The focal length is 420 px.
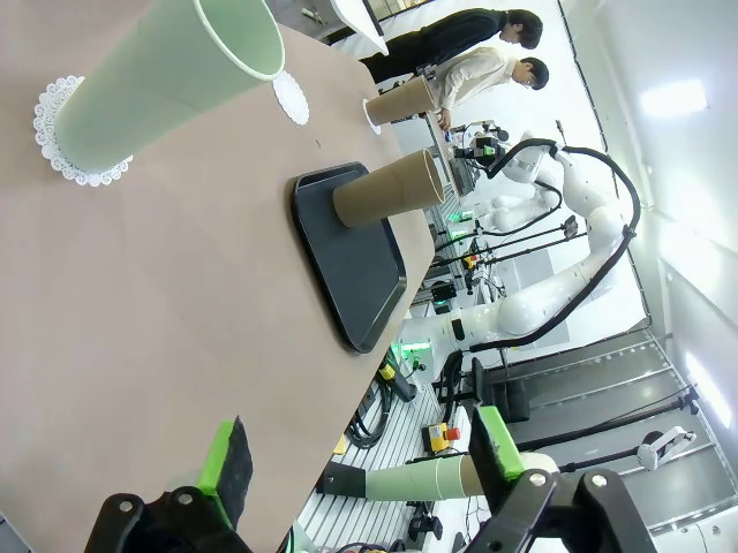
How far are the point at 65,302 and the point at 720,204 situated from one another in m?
3.903

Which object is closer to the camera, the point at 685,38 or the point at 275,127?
the point at 275,127

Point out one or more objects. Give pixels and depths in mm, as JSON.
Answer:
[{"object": "bare coaster", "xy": [293, 97], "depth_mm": 664}]

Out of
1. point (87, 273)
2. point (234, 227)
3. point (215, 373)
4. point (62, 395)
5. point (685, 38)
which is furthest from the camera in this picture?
point (685, 38)

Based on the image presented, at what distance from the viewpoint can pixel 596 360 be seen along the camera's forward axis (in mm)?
3772

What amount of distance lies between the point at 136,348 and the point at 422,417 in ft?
3.437

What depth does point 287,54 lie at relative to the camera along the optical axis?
691mm

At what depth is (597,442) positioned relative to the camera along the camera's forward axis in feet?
9.298

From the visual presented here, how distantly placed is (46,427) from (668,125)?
4.209m

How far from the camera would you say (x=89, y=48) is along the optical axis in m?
0.265

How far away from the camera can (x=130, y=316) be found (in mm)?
264

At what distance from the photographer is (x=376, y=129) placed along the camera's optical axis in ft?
3.908

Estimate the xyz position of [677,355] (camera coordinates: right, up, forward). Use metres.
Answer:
(3.350, -0.739, 3.520)

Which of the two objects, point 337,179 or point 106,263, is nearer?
point 106,263

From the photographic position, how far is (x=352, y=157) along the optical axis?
886 mm

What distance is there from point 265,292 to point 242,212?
0.090 m

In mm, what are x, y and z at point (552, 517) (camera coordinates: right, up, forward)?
(51, -62, 93)

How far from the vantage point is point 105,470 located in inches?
8.06
